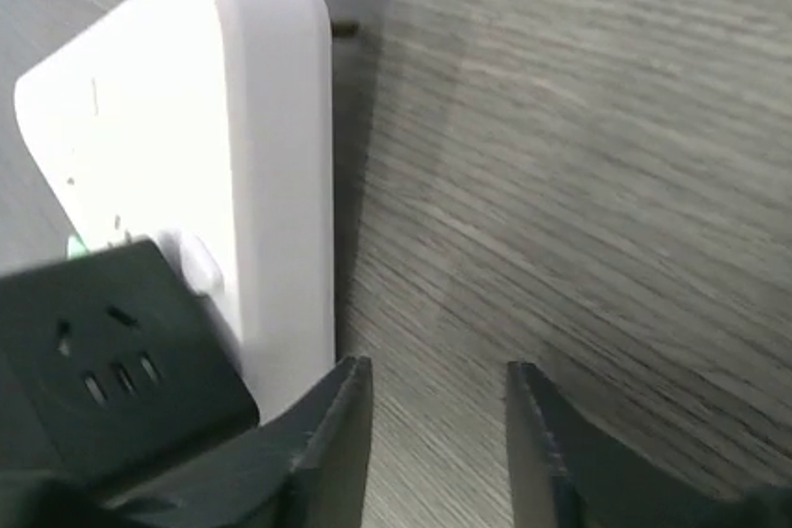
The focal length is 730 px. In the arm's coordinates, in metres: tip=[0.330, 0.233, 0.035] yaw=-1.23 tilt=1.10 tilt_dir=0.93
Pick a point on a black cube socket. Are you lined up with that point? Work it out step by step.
Black cube socket: pixel (82, 371)
Going straight down, the gripper lands at: (504, 366)
Gap right in the image ≈ -0.061 m
Gap up in the image ≈ -0.002 m
Image right, in the arm's axes = (cos(yaw), sin(yaw)) = (cos(-1.23), sin(-1.23)) = (0.334, -0.942)
Image up, in the arm's axes = (-sin(yaw), cos(yaw)) = (0.942, 0.334)
Move = gap right * image right + gap up * image up = -0.061 * (0.334, -0.942) + (-0.002) * (0.942, 0.334) = (-0.022, 0.057) m
Target = tip + move = (0.330, 0.233) + (-0.022, 0.057) = (0.308, 0.290) m
Distance to move = sqrt((-0.022)^2 + 0.057^2) = 0.061 m
Lined up (within 0.02 m)? 0.061 >= 0.02, so no
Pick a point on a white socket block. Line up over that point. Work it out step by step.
White socket block: pixel (177, 123)
Going straight down, the gripper lands at: (504, 366)
Gap right in the image ≈ -0.061 m
Gap up in the image ≈ 0.056 m
Image right, in the arm's axes = (cos(yaw), sin(yaw)) = (cos(-1.23), sin(-1.23)) = (0.334, -0.942)
Image up, in the arm's axes = (-sin(yaw), cos(yaw)) = (0.942, 0.334)
Move = gap right * image right + gap up * image up = -0.061 * (0.334, -0.942) + 0.056 * (0.942, 0.334) = (0.032, 0.076) m
Target = tip + move = (0.330, 0.233) + (0.032, 0.076) = (0.362, 0.309) m
Distance to move = sqrt(0.032^2 + 0.076^2) = 0.082 m
Lined up before the move (within 0.02 m)? 0.082 >= 0.02, so no
